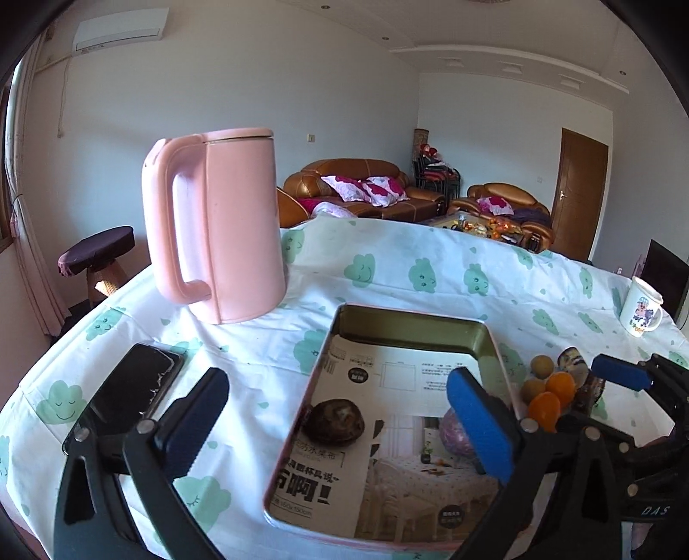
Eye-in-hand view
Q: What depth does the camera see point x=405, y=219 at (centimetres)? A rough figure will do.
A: 264 centimetres.
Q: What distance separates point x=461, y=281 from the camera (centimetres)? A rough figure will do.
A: 38 centimetres.
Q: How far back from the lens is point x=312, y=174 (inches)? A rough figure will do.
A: 97 inches.
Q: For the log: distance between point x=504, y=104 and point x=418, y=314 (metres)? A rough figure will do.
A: 4.74 metres.
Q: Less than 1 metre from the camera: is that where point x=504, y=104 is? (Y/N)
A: N.
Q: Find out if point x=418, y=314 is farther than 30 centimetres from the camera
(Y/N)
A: N.
